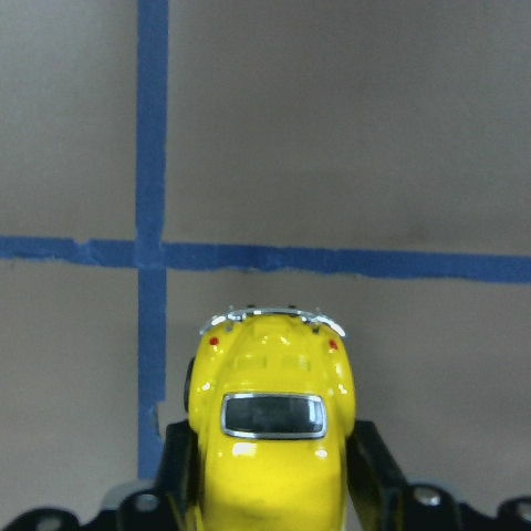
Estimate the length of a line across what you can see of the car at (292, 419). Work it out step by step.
True size ≈ 4.5 cm
Endpoints: (188, 419), (354, 419)
Size in the image = 354 - 188 = 166 px
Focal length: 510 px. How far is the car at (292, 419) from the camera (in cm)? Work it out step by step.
Depth = focal length · true size / size in the image = 510 · 4.5 / 166 = 13.8 cm
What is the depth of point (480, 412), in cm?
18.6
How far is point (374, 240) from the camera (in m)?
0.176
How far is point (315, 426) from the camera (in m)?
0.128
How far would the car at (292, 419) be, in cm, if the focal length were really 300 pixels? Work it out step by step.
Depth = focal length · true size / size in the image = 300 · 4.5 / 166 = 8.1 cm
